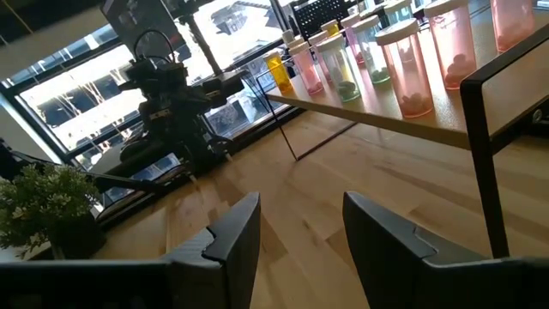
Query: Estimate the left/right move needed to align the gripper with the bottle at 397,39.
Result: right: 2.5 inches
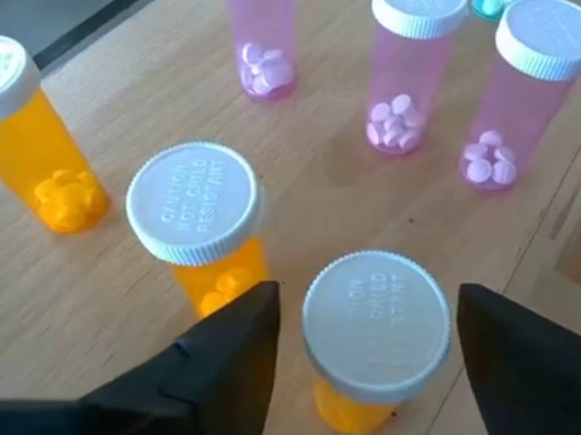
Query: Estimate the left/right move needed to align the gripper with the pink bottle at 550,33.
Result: right: 1.8 inches
